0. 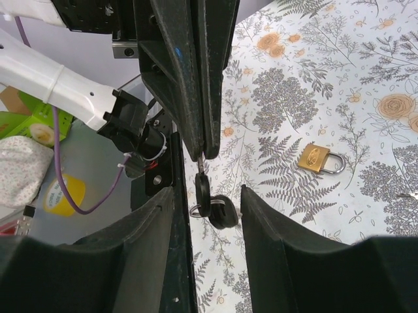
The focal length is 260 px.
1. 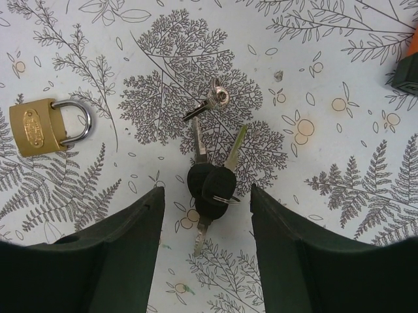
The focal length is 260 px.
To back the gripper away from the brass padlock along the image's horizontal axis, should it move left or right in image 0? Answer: left
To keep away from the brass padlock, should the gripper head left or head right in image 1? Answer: right
